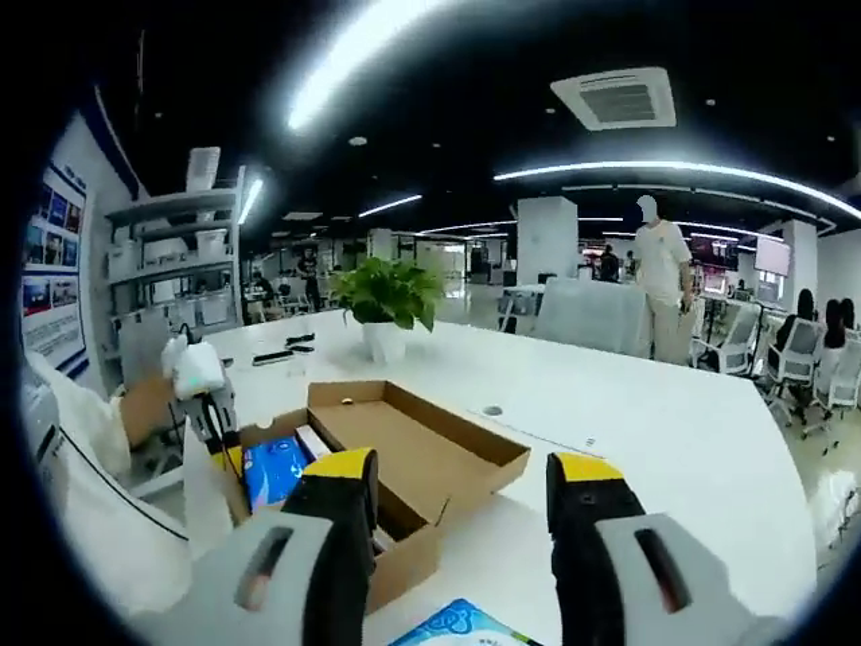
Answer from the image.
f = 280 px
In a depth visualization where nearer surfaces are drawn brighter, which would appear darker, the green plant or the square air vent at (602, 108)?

The square air vent

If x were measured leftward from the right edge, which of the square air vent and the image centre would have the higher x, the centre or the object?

The centre

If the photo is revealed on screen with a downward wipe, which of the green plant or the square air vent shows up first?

The square air vent

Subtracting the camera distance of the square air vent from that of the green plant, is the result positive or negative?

Negative

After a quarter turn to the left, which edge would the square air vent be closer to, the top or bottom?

Top

